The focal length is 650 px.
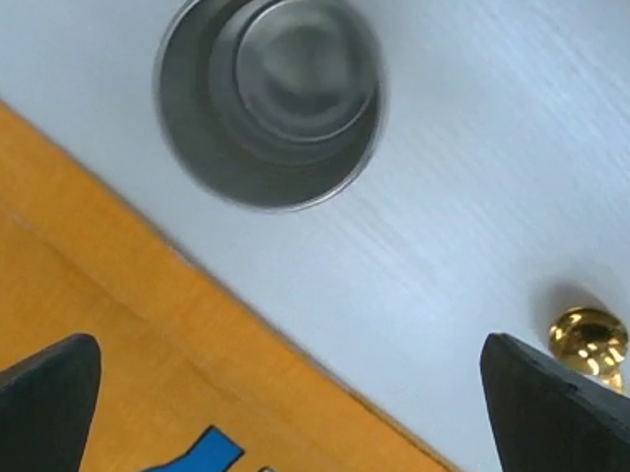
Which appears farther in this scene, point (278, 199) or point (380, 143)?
point (380, 143)

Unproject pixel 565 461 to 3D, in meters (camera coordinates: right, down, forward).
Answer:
(0.041, 0.037, 0.103)

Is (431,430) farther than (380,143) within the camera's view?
Yes

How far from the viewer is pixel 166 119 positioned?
218 millimetres

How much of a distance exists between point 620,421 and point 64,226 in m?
0.291

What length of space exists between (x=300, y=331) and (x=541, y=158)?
5.64 inches

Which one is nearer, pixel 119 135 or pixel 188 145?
pixel 188 145

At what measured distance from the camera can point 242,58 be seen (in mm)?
277

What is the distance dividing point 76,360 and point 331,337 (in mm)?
208

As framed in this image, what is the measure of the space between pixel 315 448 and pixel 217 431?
0.055 meters

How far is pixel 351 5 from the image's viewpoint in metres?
0.273

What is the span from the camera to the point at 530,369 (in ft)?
0.393

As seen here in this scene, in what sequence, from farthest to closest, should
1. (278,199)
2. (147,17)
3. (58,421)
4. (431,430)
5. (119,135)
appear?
1. (431,430)
2. (119,135)
3. (147,17)
4. (278,199)
5. (58,421)

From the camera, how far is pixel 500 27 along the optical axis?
268 mm

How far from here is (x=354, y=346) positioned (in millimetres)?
329

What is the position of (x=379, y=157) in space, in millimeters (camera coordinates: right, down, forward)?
(29, -35, 294)

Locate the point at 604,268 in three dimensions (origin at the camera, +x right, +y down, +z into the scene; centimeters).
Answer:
(13.3, 1.5, 29.7)

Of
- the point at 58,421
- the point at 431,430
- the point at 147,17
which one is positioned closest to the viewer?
the point at 58,421

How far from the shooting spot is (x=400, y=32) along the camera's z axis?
0.274 m

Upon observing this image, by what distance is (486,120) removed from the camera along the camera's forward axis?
0.924 ft

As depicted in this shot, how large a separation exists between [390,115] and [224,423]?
0.191m

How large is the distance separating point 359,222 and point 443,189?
0.136 feet

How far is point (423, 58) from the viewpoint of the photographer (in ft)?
0.906
